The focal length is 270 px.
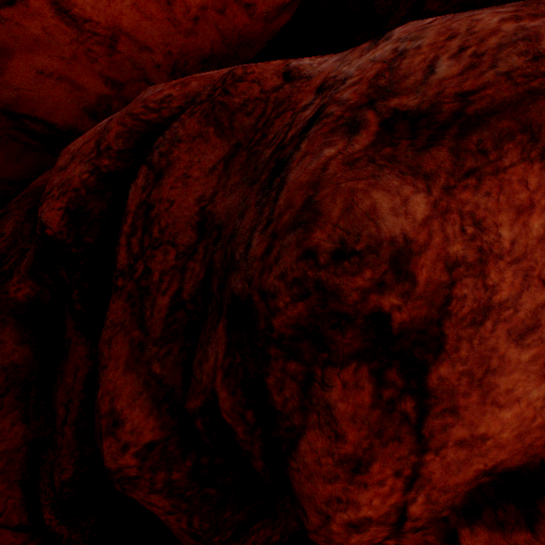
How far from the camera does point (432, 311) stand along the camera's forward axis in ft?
4.20

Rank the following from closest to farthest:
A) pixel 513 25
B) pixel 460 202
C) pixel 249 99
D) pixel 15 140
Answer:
pixel 460 202 → pixel 513 25 → pixel 249 99 → pixel 15 140

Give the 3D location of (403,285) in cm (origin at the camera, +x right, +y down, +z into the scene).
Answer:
(59, 6, 124)

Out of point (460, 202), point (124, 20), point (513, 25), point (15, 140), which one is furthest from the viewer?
point (15, 140)

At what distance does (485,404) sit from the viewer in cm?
137

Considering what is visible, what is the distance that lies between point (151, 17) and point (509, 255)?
606 cm

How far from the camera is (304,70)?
2.73 meters

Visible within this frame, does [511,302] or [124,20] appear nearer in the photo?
[511,302]

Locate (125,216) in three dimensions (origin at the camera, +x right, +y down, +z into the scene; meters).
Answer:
(-1.34, -0.51, 2.49)

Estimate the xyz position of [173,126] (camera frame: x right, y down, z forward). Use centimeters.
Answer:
(-96, -142, 265)

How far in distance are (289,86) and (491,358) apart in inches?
107

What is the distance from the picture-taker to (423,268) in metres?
1.22

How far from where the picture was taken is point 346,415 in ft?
4.66

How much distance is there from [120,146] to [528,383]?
12.3 feet

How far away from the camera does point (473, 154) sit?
52.3 inches

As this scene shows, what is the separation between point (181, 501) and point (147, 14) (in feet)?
21.5

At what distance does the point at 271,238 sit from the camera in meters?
1.50

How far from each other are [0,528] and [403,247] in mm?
5508

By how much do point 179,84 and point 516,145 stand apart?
11.0 feet

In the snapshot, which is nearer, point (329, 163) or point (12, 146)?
point (329, 163)

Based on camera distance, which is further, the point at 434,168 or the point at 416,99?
the point at 416,99

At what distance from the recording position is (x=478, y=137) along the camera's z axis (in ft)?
4.41

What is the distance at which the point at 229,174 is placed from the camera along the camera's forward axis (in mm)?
2350
